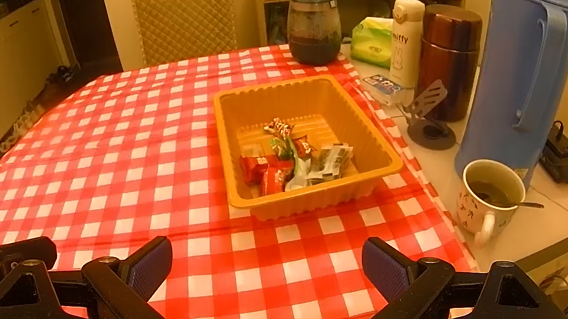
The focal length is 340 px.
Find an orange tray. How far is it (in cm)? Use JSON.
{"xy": [317, 105], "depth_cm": 60.5}
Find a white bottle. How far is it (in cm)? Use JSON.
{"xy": [407, 10], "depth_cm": 57.0}
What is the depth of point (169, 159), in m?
0.551
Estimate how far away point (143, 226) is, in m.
0.441
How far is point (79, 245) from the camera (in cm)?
42.0
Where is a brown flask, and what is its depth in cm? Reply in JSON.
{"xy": [450, 41], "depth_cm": 48.5}
